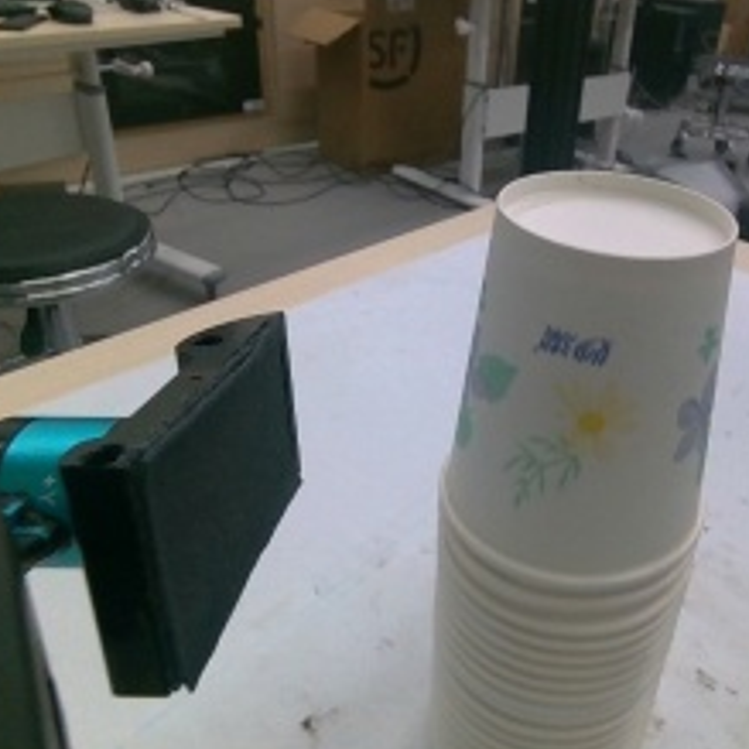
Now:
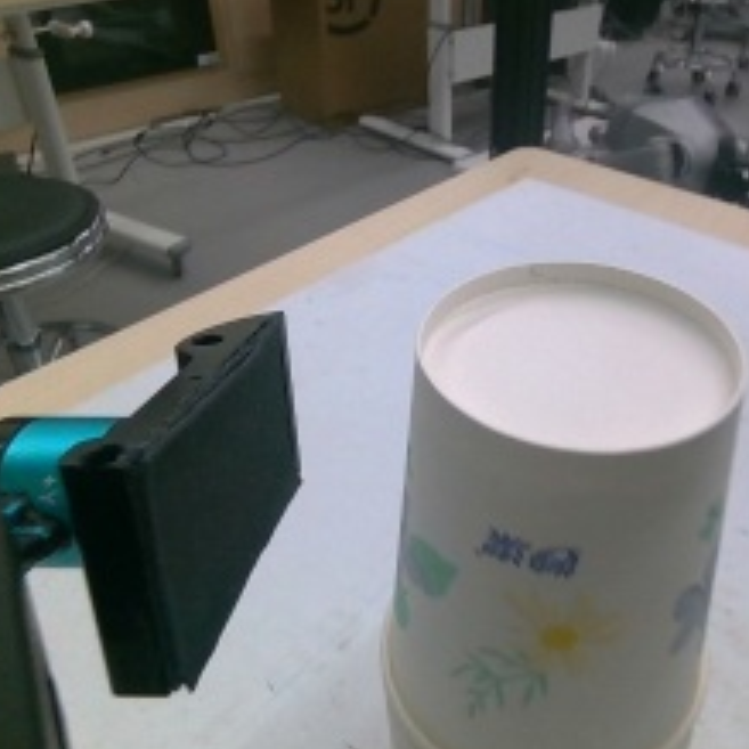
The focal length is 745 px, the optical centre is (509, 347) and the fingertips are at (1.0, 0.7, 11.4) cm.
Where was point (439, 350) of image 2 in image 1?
[514, 213]
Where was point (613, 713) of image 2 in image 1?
[627, 510]
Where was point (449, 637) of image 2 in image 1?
[505, 435]
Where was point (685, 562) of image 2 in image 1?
[688, 374]
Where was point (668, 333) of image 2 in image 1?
[679, 220]
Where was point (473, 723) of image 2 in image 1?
[518, 512]
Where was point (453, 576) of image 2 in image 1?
[513, 376]
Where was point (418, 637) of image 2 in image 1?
[478, 447]
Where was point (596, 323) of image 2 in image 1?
[627, 216]
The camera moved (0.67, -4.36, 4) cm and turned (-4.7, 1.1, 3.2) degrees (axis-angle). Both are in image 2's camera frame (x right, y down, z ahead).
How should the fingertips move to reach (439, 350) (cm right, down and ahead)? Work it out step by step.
Same point in image 1: (514, 213)
Lens distortion: small
With the camera's turn undone = (514, 213) rotated by (4.7, -1.1, -3.2) degrees = (490, 149)
Disparity in y = 149 - 350 = -201 px
Pixels from centre = 149 - 347 = -198 px
Depth = (focal length × move down - pixels from centre × move ahead) / disparity = (745 × (-4.36) - (-198) × 4) / (-201) = (-3248.2 - (-792)) / (-201) = -2456.2 / (-201) = 12.2 cm
Right of the camera = (x - centre x) × depth / focal length = (439 - 509) × 12.2 / 745 = -1.1 cm
Down from the camera = (y - centre y) × depth / focal length = (350 - 347) × 12.2 / 745 = 0.0 cm
From the fingertips = (right, down, depth) - fingertips = (-1.1, 0.0, 12.2) - (1.0, 0.7, 11.4) = (-2.1, -0.7, 0.8) cm
Would the fingertips close on that exact spot? maybe
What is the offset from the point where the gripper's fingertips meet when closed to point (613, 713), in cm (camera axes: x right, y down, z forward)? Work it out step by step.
Same point in image 1: (627, 510)
Lens distortion: small
With the camera's turn undone = (627, 510) rotated by (4.7, -1.1, -3.2) degrees = (618, 440)
Disparity in y = 440 - 713 = -273 px
Pixels from centre = 440 - 347 = 93 px
Depth = (focal length × move down - pixels from centre × move ahead) / disparity = (745 × (-4.36) - 93 × 4) / (-273) = (-3248.2 - 372) / (-273) = -3620.2 / (-273) = 13.3 cm
Right of the camera = (x - centre x) × depth / focal length = (613 - 509) × 13.3 / 745 = 1.9 cm
Down from the camera = (y - centre y) × depth / focal length = (713 - 347) × 13.3 / 745 = 6.5 cm
From the fingertips = (right, down, depth) - fingertips = (1.9, 6.5, 13.3) - (1.0, 0.7, 11.4) = (0.9, 5.8, 1.9) cm
Would the fingertips close on that exact spot? no
